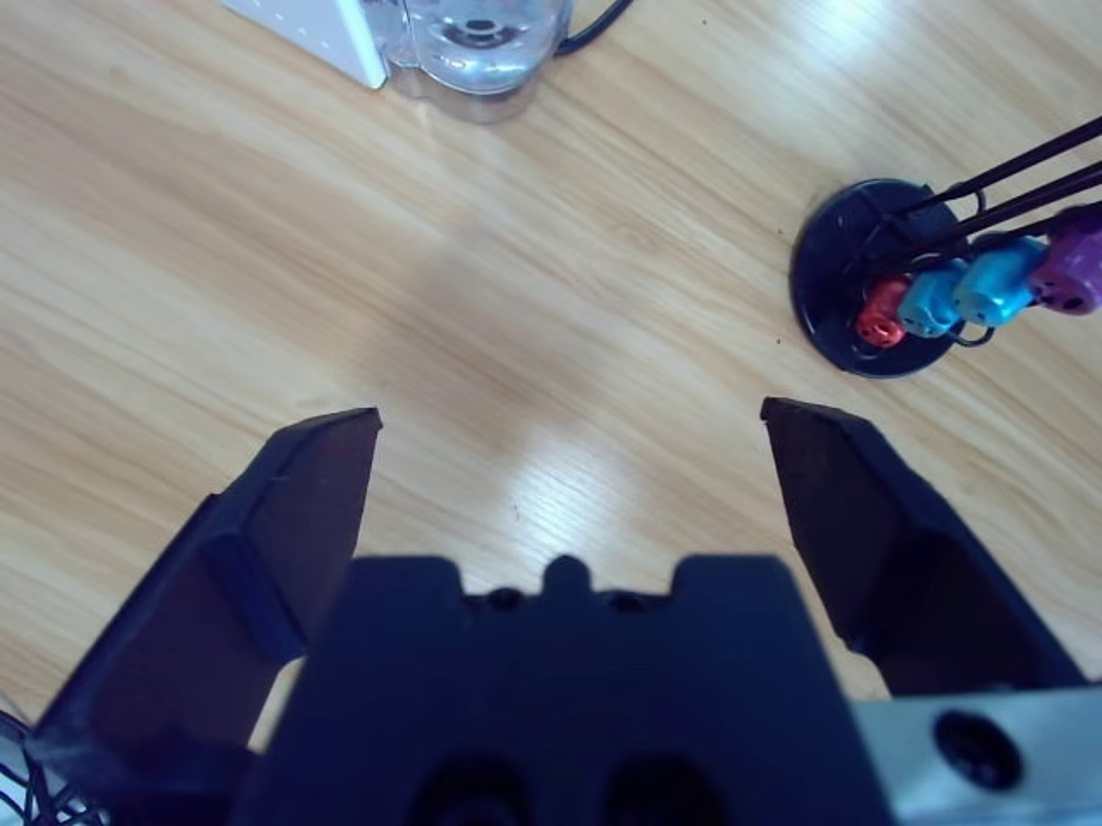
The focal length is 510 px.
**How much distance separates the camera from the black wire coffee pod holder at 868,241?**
11.0 inches

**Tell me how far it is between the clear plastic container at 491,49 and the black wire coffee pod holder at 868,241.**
8.5 inches

